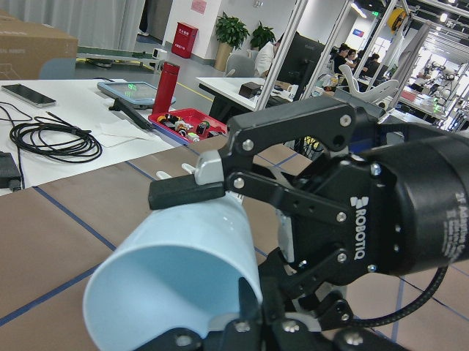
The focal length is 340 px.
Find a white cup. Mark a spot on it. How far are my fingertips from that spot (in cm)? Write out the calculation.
Where the fingertips would meet: pixel (262, 298), depth ≈ 16.0 cm
White cup: pixel (171, 277), depth ≈ 18.6 cm
Forward = object depth − fingertip depth = 18.6 − 16.0 = 2.6 cm
Right of the fingertips ≈ -4.8 cm
Down from the fingertips ≈ -0.2 cm
Straight-line distance = √(forward² + right² + down²) = √(2.6² + (-4.8)² + (-0.2)²) = 5.5 cm
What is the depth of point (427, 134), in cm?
19.9
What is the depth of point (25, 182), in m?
0.781
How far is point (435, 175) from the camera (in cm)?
16.7
